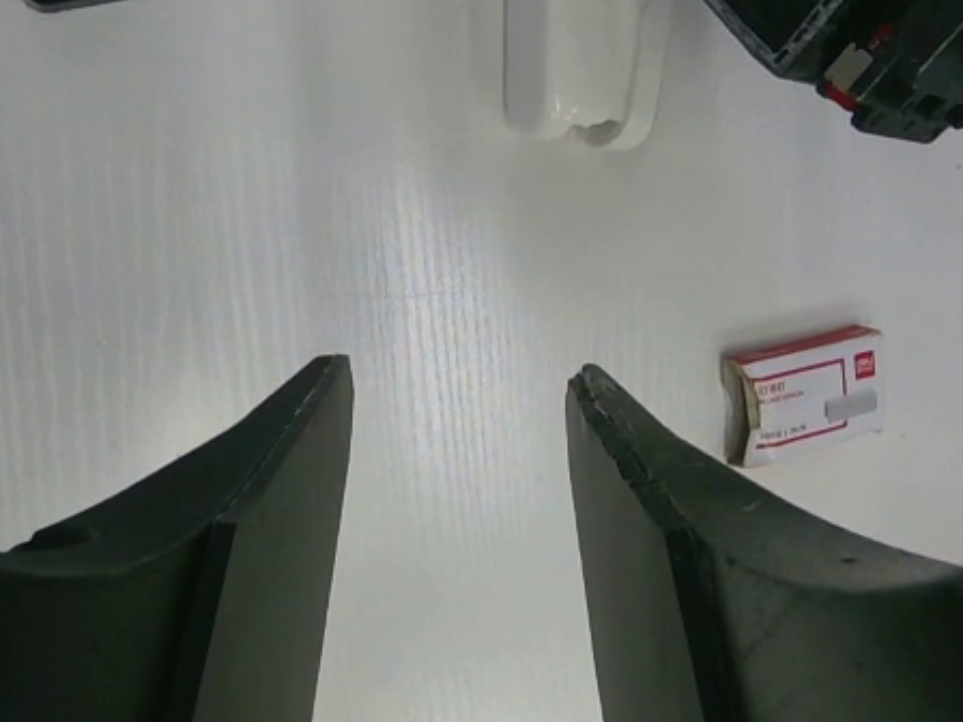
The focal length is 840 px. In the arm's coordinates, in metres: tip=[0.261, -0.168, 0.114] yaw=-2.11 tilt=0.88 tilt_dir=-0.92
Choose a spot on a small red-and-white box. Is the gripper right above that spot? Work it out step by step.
Small red-and-white box: pixel (809, 392)
Going straight down, the gripper lands at: (315, 319)
Error right in the image ~ 0.179 m
Error up in the image ~ -0.035 m
Image right, in the arm's axes = (cos(yaw), sin(yaw)) = (cos(-2.11), sin(-2.11)) = (-0.513, -0.858)
Image up, in the arm's axes = (-sin(yaw), cos(yaw)) = (0.858, -0.513)
Move = error right * image right + error up * image up = 0.179 * (-0.513, -0.858) + (-0.035) * (0.858, -0.513) = (-0.122, -0.136) m
New position = tip + move = (0.261, -0.168) + (-0.122, -0.136) = (0.139, -0.304) m
Length of the move = sqrt((-0.122)**2 + (-0.136)**2) = 0.183 m
Lined up (within 0.02 m)? 0.183 >= 0.02, so no
